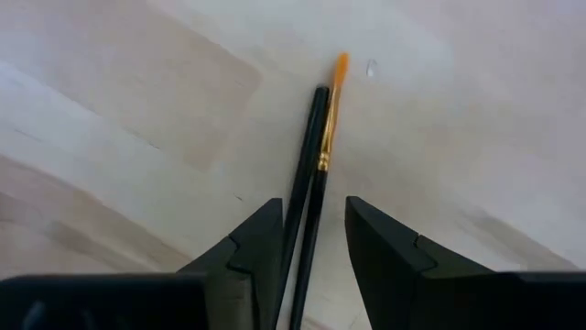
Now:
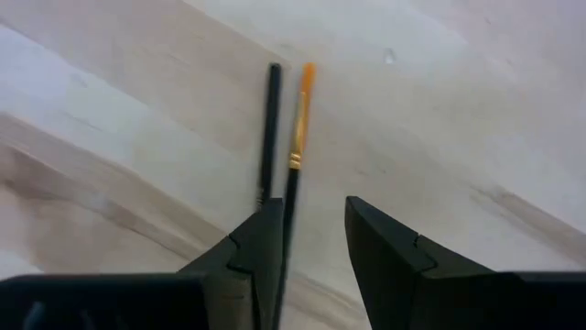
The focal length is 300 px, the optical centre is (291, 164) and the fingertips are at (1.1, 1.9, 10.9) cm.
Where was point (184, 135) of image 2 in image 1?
[143, 151]
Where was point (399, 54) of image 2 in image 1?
[383, 66]
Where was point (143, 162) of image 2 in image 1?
[91, 178]
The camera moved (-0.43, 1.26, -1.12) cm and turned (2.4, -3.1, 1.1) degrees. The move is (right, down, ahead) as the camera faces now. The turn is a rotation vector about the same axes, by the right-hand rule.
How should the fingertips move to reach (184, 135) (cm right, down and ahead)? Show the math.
In image 1: (143, 151)
Lens distortion: small
Without the rotation = (143, 151) rotated by (-2.4, 3.1, -1.1) degrees = (163, 166)
Disparity in y = 166 − 135 = 31 px
Pixels from centre = 166 − 164 = 2 px
Depth = (focal length × move down − pixels from centre × move ahead) / disparity = (300 × 1.26 − 2 × (-1.12)) / 31 = (378 − (-2.24)) / 31 = 380.24 / 31 = 12.3 cm
Right of the camera = (x − centre x) × depth / focal length = (184 − 291) × 12.3 / 300 = -4.4 cm
Down from the camera = (y − centre y) × depth / focal length = (135 − 164) × 12.3 / 300 = -1.2 cm
From the fingertips = (right, down, depth) − fingertips = (-4.4, -1.2, 12.3) − (1.1, 1.9, 10.9) = (-5.5, -3.1, 1.4) cm
Between the fingers? no
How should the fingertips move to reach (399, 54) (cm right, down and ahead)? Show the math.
In image 1: (383, 66)
Lens distortion: small
Without the rotation = (383, 66) rotated by (-2.4, 3.1, -1.1) degrees = (398, 76)
Disparity in y = 76 − 54 = 22 px
Pixels from centre = 76 − 164 = -88 px
Depth = (focal length × move down − pixels from centre × move ahead) / disparity = (300 × 1.26 − (-88) × (-1.12)) / 22 = (378 − 98.56) / 22 = 279.44 / 22 = 12.7 cm
Right of the camera = (x − centre x) × depth / focal length = (399 − 291) × 12.7 / 300 = 4.6 cm
Down from the camera = (y − centre y) × depth / focal length = (54 − 164) × 12.7 / 300 = -4.7 cm
From the fingertips = (right, down, depth) − fingertips = (4.6, -4.7, 12.7) − (1.1, 1.9, 10.9) = (3.5, -6.6, 1.8) cm
Between the fingers? no
